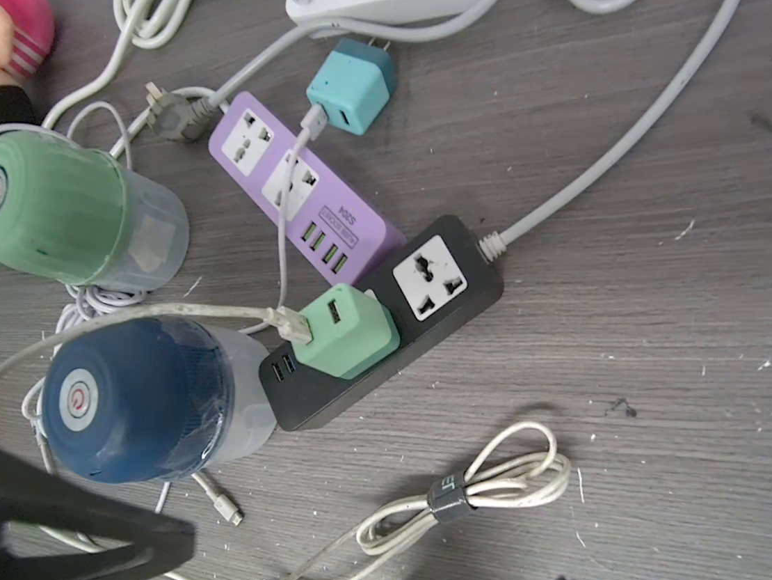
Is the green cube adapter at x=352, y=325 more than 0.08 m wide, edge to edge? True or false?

false

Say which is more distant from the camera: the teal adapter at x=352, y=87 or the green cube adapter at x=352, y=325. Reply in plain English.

The teal adapter, it's more distant.

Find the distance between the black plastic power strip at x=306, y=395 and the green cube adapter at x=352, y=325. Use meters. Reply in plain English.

~0.060 m

